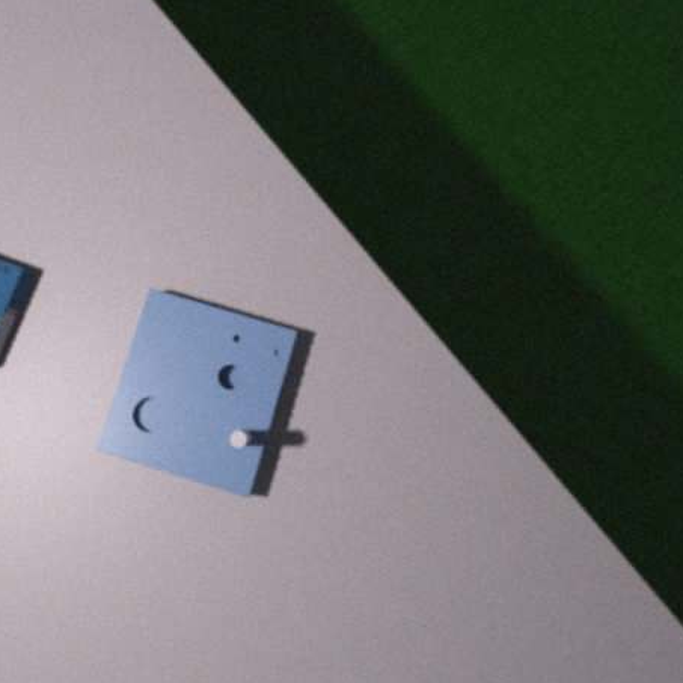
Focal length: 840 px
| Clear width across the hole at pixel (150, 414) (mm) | 32 |
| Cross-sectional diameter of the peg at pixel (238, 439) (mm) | 14 |
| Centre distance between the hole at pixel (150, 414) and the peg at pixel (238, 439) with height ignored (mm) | 87 |
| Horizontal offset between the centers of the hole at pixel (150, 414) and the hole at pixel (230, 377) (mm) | 80 |
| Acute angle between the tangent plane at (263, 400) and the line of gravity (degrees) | 90 |
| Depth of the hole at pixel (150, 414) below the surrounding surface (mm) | 10 |
